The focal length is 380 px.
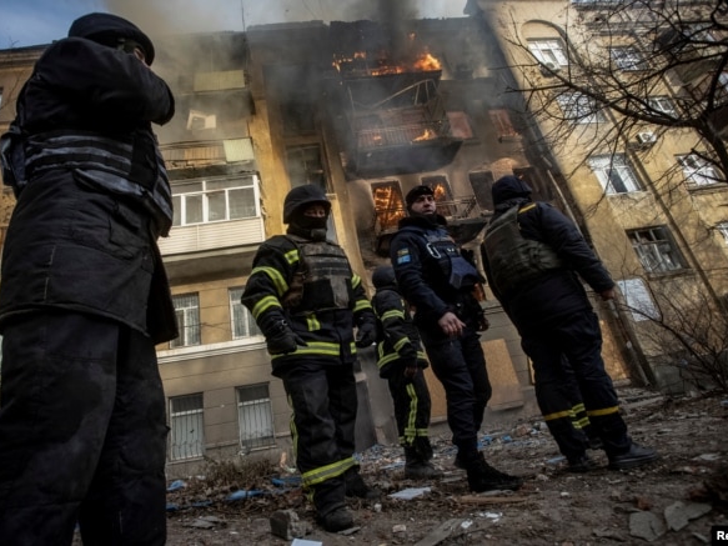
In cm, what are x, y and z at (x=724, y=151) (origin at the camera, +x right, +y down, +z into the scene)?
(387, -130, 417)

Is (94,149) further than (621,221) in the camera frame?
No

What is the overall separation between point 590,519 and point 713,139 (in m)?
4.02

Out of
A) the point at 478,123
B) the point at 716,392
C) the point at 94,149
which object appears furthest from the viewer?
the point at 478,123

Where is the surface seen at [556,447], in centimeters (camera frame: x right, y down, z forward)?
(194, 176, 390)

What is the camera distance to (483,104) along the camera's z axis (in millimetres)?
17643

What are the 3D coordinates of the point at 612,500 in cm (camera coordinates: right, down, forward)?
(121, 110, 188)

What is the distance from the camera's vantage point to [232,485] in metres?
3.89

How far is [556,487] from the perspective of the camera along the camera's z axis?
90.1 inches

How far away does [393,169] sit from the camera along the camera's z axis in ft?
51.6

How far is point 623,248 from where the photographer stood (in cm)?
1376

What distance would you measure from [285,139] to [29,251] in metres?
16.9

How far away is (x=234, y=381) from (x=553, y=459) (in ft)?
31.6

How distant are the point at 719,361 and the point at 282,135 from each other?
52.6 feet

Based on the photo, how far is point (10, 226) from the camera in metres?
1.24

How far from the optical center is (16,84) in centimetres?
1402

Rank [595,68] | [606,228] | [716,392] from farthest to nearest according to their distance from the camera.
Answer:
[606,228]
[716,392]
[595,68]

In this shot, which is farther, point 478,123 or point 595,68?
point 478,123

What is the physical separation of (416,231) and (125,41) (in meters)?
2.31

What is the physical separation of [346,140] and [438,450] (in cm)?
1341

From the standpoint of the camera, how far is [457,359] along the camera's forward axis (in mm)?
2861

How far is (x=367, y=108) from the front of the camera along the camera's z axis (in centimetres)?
1681

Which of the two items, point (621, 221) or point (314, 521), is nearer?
point (314, 521)
